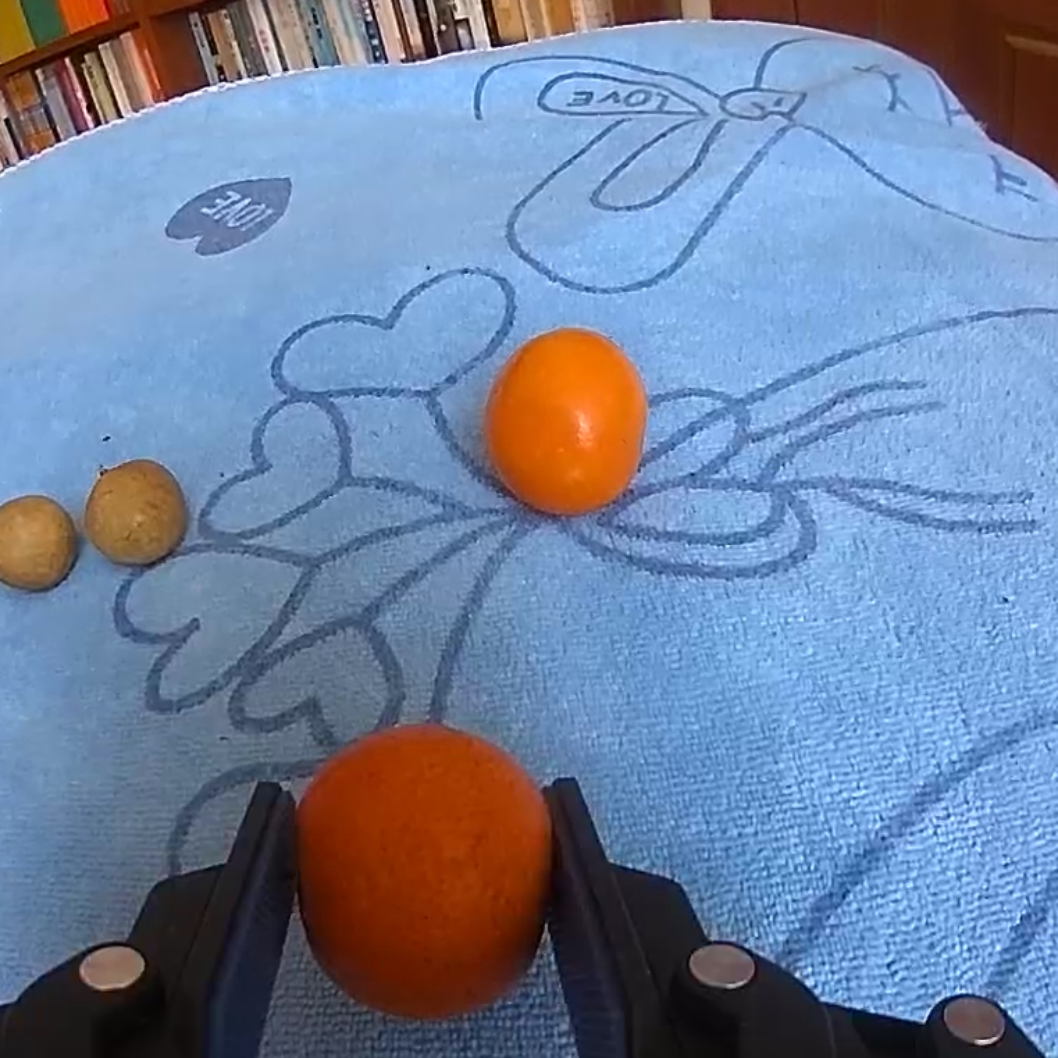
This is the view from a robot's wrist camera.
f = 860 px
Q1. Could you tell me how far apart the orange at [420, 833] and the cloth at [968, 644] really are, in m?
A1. approx 0.116 metres

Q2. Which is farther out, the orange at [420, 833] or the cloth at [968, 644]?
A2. The cloth is farther.

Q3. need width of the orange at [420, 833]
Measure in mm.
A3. About 31 millimetres across.

